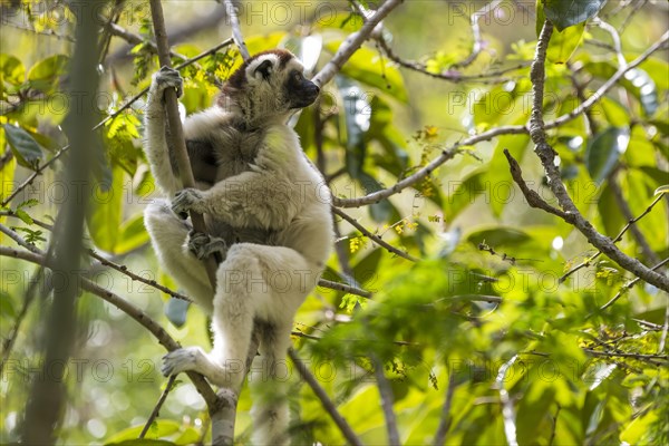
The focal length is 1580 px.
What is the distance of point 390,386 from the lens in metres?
15.6

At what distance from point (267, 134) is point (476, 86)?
8368mm

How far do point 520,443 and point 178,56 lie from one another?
465cm

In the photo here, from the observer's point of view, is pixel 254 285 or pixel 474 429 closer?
pixel 254 285

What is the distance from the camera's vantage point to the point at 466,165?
22.4 metres

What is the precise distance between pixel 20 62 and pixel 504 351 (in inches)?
363

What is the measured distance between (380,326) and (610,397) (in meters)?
7.28

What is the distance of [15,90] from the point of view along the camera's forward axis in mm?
13398

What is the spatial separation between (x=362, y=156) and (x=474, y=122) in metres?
1.26

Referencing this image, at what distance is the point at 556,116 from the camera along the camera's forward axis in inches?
662

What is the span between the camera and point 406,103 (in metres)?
17.9

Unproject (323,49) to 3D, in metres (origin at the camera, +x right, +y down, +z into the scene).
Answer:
(-0.13, -2.07, 18.84)

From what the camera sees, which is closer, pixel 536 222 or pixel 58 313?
pixel 58 313

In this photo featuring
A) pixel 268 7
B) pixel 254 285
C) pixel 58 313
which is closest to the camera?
pixel 58 313

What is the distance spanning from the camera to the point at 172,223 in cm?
1230

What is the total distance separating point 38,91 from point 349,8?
324 cm

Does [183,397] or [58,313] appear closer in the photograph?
[58,313]

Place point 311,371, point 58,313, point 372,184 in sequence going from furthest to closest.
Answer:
point 372,184 → point 311,371 → point 58,313

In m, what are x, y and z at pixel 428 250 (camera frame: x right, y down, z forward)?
(0.91, 0.26, 15.20)

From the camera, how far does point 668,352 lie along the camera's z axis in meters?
9.62

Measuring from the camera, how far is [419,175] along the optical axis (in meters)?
13.3

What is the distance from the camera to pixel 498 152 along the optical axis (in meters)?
16.5

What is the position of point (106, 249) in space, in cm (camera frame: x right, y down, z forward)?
(-234, 27, 1625)
